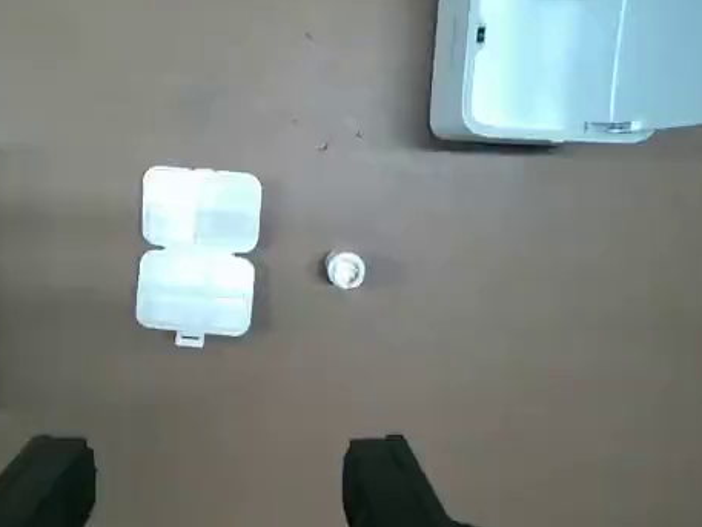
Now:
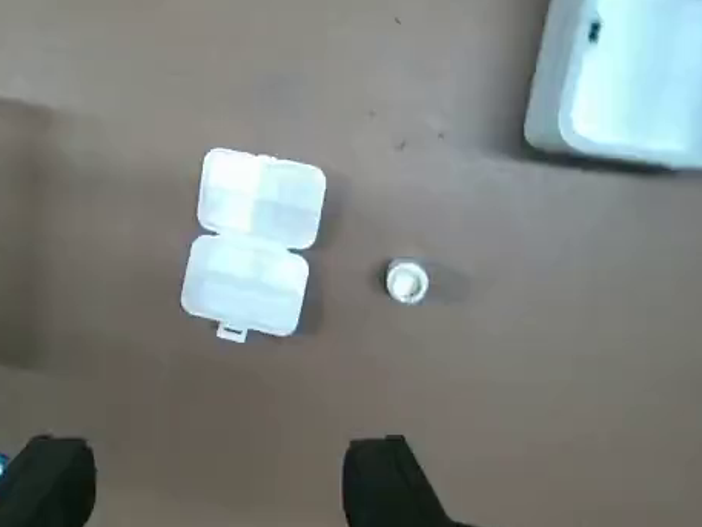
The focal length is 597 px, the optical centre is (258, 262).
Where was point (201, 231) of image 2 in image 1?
[148, 246]
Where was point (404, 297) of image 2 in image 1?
[346, 284]
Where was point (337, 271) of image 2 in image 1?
[279, 269]
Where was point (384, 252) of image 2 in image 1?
[321, 246]
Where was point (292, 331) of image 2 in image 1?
[246, 330]
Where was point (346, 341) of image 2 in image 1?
[296, 334]
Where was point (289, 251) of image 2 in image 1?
[234, 255]
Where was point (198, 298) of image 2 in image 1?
[152, 311]
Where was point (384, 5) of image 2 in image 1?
[295, 21]
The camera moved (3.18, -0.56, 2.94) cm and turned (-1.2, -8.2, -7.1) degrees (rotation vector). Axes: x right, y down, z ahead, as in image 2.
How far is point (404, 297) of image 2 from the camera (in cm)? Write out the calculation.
Match in image 1: (346, 284)
Lens distortion: small
Without the rotation = (346, 284) rotated by (1.2, 8.2, 7.1) degrees = (433, 288)
Disparity in x = 433 - 404 = 29 px
Pixels from centre = 433 - 258 = 175 px
Depth = (focal length × move right - pixels from centre × move ahead) / disparity = (597 × 3.18 - 175 × 2.94) / 29 = (1898.46 - 514.5) / 29 = 1383.96 / 29 = 47.7 cm
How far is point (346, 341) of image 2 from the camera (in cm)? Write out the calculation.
Match in image 1: (296, 334)
Lens distortion: small
Without the rotation = (296, 334) rotated by (1.2, 8.2, 7.1) degrees = (374, 332)
Disparity in x = 374 - 346 = 28 px
Pixels from centre = 374 - 258 = 116 px
Depth = (focal length × move right - pixels from centre × move ahead) / disparity = (597 × 3.18 - 116 × 2.94) / 28 = (1898.46 - 341.04) / 28 = 1557.42 / 28 = 55.6 cm
